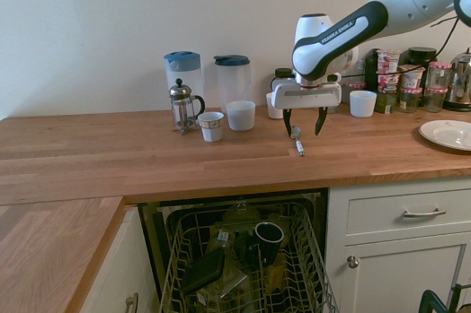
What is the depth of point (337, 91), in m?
1.011
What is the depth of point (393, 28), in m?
0.693
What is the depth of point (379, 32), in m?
0.700
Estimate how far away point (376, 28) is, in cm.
68.9
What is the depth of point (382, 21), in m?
0.682
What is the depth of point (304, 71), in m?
0.814
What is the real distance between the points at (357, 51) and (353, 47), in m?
0.137
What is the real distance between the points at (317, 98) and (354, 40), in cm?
30.3
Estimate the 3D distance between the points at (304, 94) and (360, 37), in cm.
31.1
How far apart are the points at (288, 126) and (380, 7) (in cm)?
45.3
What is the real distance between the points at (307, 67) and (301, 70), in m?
0.019
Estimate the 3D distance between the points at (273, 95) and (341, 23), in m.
0.312
